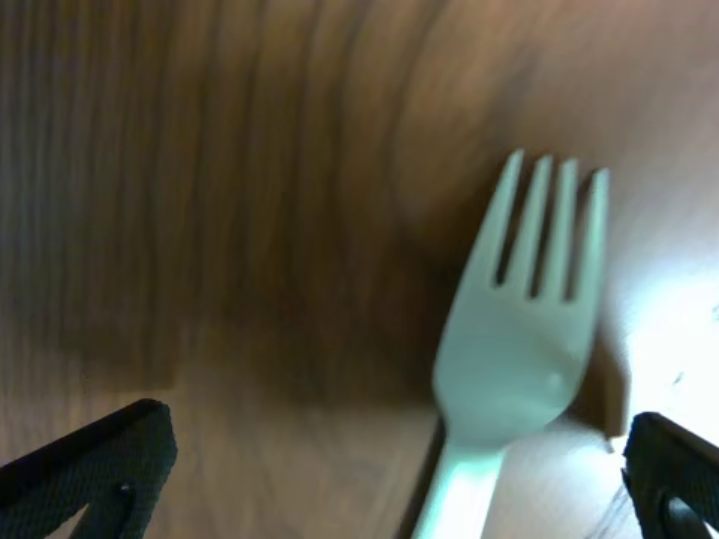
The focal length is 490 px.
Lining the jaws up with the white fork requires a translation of 21 mm right and 25 mm up.
